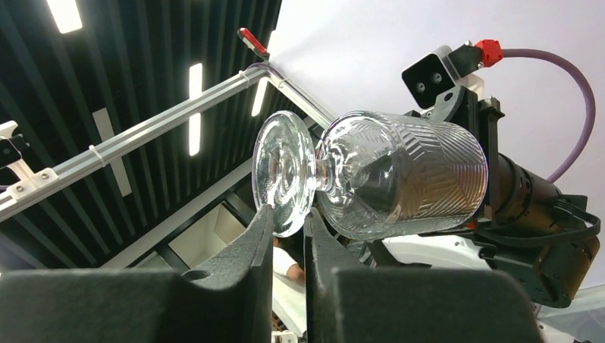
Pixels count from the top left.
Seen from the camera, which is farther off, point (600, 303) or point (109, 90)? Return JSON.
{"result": "point (109, 90)"}
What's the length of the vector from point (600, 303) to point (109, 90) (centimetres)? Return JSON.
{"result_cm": 242}
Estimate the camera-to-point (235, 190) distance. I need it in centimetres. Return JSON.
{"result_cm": 440}
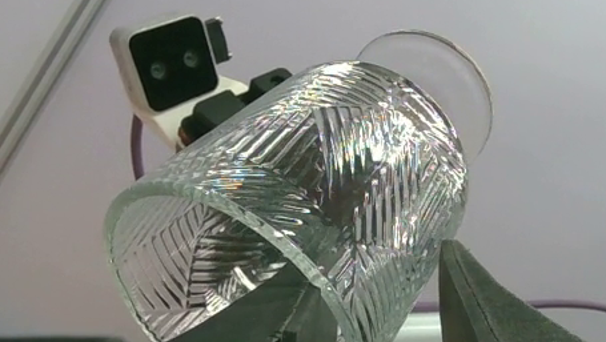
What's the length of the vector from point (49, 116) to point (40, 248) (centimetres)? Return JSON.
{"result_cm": 20}
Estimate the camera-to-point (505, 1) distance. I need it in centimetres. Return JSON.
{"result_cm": 83}
